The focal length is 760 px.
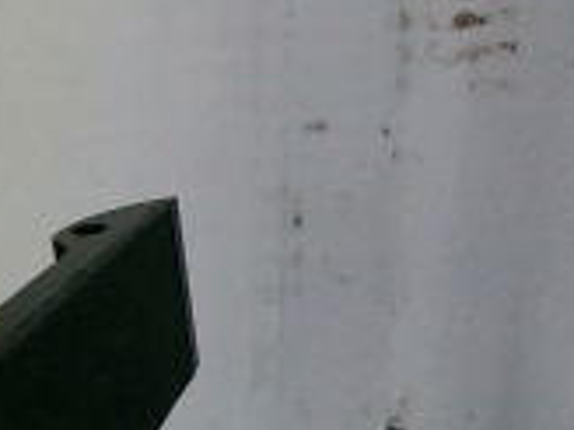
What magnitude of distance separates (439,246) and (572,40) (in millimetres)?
79

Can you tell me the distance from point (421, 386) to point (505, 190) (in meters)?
0.070

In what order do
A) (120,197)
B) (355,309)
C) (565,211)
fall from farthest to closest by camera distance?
(120,197) > (355,309) > (565,211)

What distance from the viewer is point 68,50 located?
28.6 centimetres

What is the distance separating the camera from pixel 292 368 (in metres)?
0.260

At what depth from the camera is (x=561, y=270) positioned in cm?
23.0

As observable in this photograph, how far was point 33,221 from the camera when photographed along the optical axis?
0.953 feet

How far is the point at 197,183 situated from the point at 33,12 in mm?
85

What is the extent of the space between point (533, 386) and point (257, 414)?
0.093 meters

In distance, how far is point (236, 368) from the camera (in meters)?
0.267

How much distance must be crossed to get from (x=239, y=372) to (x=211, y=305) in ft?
0.080

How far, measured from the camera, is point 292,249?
0.852ft

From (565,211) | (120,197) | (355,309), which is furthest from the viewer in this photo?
(120,197)

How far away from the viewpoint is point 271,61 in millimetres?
262

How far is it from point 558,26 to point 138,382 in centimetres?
18.7

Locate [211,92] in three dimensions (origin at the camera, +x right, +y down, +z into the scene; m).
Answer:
(-0.024, -0.041, 0.269)

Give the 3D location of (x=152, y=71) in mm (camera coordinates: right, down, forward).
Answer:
(-44, -49, 276)

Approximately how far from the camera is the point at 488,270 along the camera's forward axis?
23.8cm

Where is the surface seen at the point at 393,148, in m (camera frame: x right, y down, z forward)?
(0.035, -0.022, 0.248)

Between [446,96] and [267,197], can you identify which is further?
[267,197]

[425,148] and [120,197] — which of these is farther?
[120,197]

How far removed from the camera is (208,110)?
0.269m
